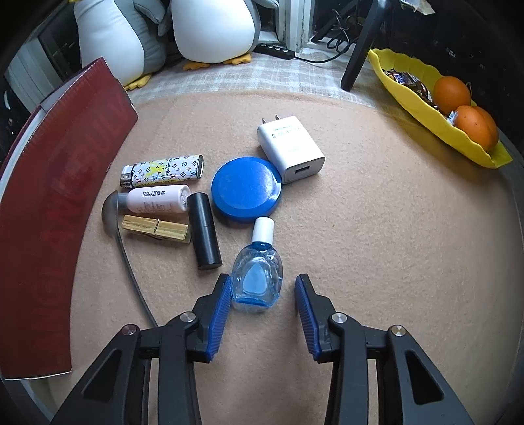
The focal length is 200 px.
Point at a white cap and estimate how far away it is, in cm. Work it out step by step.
Pixel: (264, 226)
Edges: (253, 228), (273, 231)
Span in pixels = sqrt((273 - 253)^2 + (231 - 228)^2) = 20 px
Real span: about 1.3 cm
Distance from the camera = focal length * real span / span in pixels = 200 * 1.3 / 20 = 13.0 cm
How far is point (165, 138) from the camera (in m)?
0.171
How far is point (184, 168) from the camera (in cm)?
14.4
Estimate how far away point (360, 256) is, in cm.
12.9
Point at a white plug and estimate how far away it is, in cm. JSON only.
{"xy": [288, 145], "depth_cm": 13.4}
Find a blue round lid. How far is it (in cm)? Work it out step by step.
Pixel: (246, 186)
Edges: (211, 189), (281, 189)
Span in pixels = 281 - 211 = 70 px
Real span: about 4.8 cm
Distance from the camera = focal length * real span / span in pixels = 200 * 4.8 / 70 = 13.7 cm
